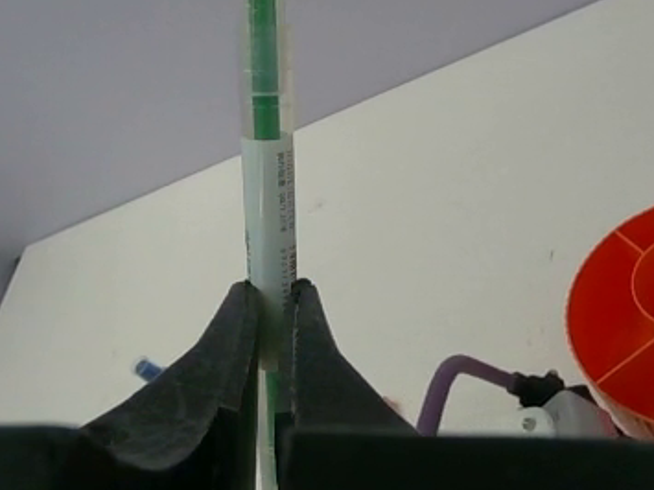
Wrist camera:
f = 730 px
[INFO] the point at (72, 441) camera distance: 0.035 meters
[INFO] the point at (260, 240) range from camera: 0.139 meters
[INFO] depth to the point at (98, 26): 0.790 meters
[INFO] straight-line distance the point at (260, 240) to the point at (72, 441): 0.105 meters
[INFO] the point at (642, 303) depth estimate: 0.398 meters
[INFO] Euclidean the point at (583, 271)–the point at (214, 8): 0.501 meters
[INFO] the point at (98, 26) to the point at (8, 277) straight line: 0.539 meters
[INFO] depth to the point at (214, 8): 0.762 meters
